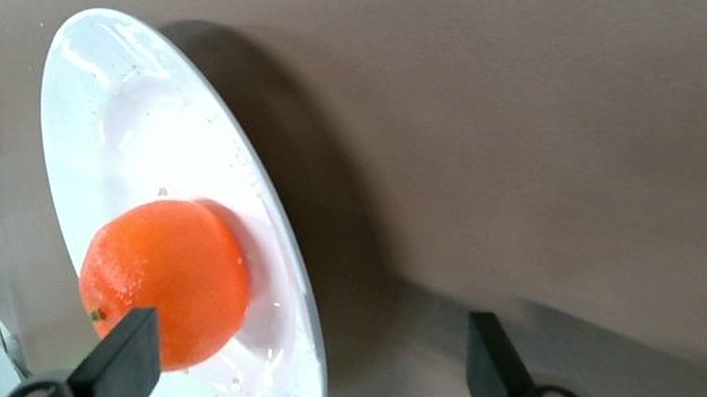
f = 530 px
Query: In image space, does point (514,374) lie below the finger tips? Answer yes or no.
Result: yes
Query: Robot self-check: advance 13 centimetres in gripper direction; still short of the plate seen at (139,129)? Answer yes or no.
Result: no
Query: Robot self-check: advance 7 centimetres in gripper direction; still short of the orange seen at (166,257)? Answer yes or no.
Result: no
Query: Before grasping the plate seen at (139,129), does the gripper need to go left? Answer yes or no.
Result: yes
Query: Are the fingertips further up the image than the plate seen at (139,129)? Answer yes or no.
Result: no
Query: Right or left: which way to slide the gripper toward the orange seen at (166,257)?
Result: left
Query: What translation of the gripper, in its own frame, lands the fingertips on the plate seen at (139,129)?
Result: 9.3 centimetres left; 4.9 centimetres up; 10.1 centimetres forward
